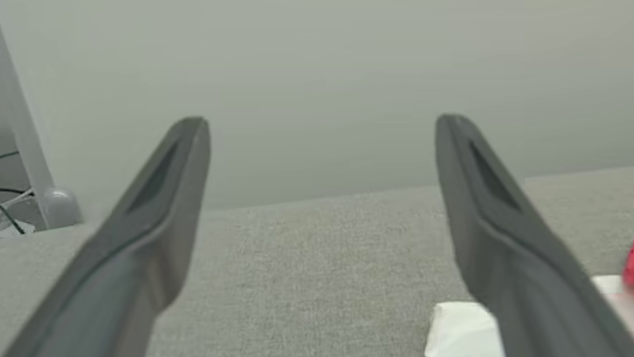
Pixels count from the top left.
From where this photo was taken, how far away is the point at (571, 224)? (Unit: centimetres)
38.6

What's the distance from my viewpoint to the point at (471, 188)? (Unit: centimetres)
8.9

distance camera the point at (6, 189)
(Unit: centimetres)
114.4

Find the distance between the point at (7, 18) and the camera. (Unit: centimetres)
57.9

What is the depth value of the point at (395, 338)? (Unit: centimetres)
31.7

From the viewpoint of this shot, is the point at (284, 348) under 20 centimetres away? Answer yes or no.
No

